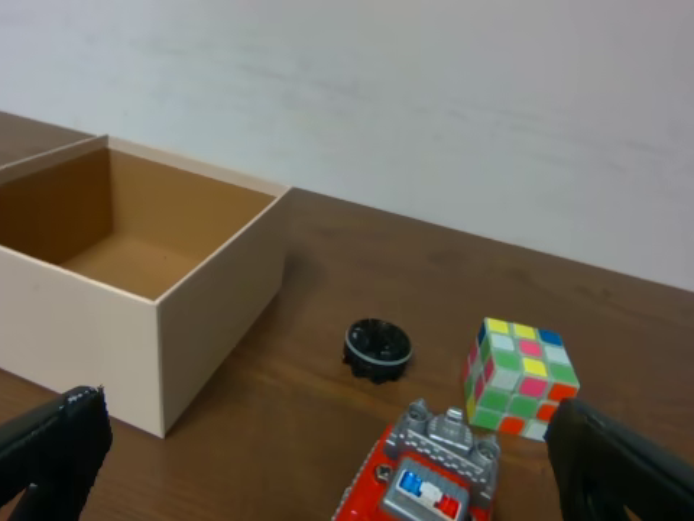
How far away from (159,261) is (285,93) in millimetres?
277

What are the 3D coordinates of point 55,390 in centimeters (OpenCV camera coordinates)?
(-18.4, 8.2, 28.5)

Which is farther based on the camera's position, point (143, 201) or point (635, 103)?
point (635, 103)

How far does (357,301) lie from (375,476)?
0.226m

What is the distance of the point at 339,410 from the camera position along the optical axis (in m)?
0.323

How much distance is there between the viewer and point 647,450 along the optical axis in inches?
2.88

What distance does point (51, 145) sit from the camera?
614 mm

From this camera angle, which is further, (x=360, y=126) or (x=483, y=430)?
(x=360, y=126)

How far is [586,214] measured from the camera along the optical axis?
22.56 inches

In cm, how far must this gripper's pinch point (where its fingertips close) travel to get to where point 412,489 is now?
13.4

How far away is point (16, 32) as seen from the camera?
2.075ft

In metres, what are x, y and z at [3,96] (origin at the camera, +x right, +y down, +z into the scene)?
(-0.528, -0.252, 0.687)

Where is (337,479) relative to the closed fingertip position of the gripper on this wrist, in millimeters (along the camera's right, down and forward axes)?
(-1, 95, 183)

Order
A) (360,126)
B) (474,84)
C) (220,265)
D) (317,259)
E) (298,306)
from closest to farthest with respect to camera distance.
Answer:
1. (220,265)
2. (298,306)
3. (317,259)
4. (474,84)
5. (360,126)

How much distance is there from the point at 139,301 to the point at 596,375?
1.226 feet

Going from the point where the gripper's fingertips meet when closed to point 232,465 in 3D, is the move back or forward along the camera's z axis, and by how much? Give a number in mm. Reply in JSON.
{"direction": "forward", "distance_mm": 177}

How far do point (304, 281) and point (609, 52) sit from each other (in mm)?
392

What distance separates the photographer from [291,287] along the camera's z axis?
43.7cm

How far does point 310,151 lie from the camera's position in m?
0.612

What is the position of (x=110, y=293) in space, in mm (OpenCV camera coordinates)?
(-118, 16, 228)

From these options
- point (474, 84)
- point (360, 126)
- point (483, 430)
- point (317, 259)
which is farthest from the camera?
point (360, 126)

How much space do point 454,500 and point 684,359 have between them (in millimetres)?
374

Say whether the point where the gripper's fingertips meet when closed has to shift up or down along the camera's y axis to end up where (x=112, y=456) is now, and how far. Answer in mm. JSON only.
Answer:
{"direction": "down", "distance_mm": 78}

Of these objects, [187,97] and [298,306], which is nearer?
[298,306]

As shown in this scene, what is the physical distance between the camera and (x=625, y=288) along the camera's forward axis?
56.2 centimetres

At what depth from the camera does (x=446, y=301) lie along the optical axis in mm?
467

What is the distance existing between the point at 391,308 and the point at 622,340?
231mm
